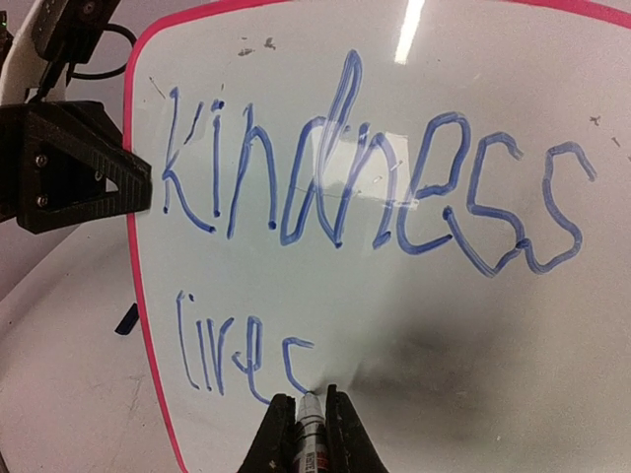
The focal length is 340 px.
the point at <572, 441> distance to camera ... 104 millimetres
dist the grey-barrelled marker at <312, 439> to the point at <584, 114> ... 123 millimetres
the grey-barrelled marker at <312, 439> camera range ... 68 millimetres
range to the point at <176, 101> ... 130 millimetres
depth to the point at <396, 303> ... 117 millimetres
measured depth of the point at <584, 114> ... 79 millimetres
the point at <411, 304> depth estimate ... 115 millimetres
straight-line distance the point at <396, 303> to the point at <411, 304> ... 5 millimetres
